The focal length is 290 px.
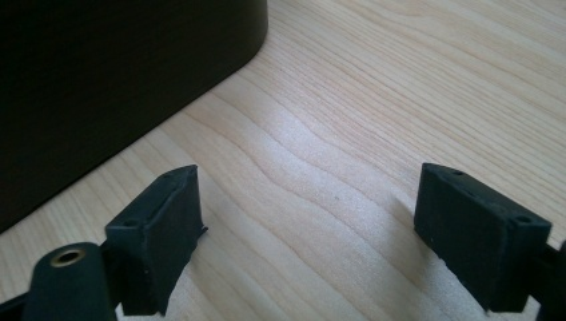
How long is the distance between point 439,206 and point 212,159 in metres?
0.080

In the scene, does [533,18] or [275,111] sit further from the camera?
[533,18]

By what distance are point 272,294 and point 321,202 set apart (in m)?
0.035

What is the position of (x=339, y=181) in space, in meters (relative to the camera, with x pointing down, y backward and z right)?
(0.008, -0.110, 0.022)

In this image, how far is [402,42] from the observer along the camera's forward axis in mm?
149

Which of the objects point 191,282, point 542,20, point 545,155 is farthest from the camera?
point 542,20

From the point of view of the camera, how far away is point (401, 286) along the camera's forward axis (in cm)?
9.1

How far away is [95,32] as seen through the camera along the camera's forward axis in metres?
0.082

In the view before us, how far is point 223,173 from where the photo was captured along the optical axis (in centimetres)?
11.2

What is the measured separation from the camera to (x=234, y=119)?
12.5 centimetres

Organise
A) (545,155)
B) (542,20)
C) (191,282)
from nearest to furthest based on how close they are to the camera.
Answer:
(191,282) → (545,155) → (542,20)

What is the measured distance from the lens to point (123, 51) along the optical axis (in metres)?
0.091

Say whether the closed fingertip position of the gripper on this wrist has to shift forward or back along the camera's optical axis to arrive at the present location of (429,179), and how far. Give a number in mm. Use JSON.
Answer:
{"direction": "back", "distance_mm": 32}

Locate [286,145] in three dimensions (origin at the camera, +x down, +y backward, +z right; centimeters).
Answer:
(-0.6, -11.8, 0.2)

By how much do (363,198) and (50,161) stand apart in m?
0.108

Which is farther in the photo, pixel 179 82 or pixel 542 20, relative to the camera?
pixel 542 20

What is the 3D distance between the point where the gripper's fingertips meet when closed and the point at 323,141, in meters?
0.018

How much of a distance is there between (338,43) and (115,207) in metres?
0.126

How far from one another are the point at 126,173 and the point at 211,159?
33 mm

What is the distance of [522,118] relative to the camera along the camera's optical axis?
0.407 ft

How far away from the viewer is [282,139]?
0.392 feet

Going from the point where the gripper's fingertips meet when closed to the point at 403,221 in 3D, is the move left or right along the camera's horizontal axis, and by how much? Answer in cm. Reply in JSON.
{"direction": "right", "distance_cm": 3.4}

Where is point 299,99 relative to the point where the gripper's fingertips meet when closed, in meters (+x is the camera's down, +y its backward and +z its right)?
(-0.034, -0.017, -0.001)

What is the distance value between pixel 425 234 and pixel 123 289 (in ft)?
0.276

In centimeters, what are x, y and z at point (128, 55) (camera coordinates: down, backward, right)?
(-3.4, -9.3, -5.0)

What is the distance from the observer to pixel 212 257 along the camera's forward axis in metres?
0.097

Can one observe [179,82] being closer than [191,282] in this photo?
No
